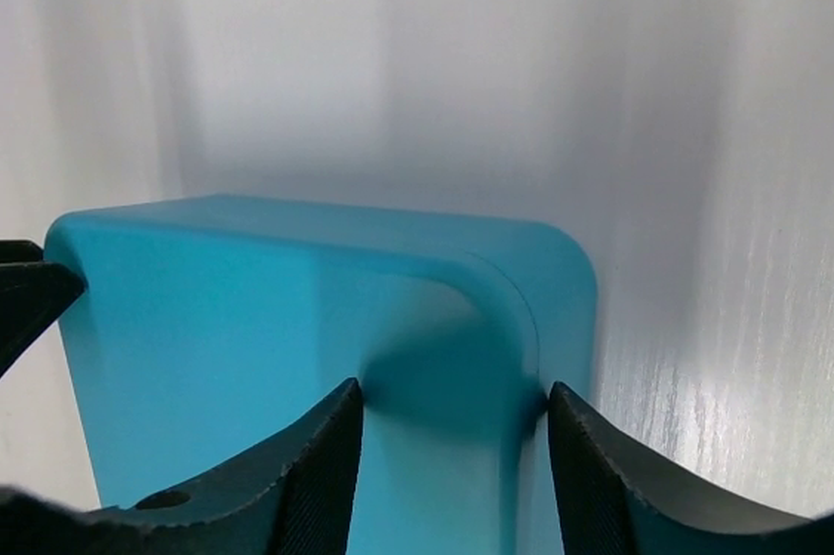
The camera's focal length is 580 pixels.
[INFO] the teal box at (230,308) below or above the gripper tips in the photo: above
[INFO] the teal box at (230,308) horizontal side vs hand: left
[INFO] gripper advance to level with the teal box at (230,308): 2 cm
